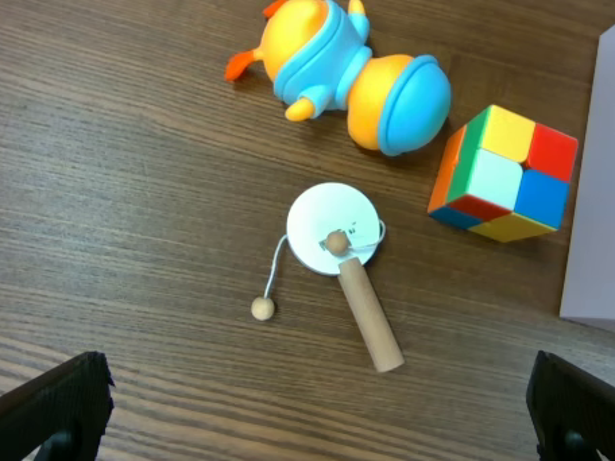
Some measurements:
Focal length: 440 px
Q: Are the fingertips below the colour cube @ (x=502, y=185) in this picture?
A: yes
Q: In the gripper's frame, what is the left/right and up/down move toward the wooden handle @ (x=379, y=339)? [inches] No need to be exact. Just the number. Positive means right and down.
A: (1, 3)
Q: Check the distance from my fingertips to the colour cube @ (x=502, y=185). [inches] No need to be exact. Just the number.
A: 6
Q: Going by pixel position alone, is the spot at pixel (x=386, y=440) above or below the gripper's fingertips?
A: below
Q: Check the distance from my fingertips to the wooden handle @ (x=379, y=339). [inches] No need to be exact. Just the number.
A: 5
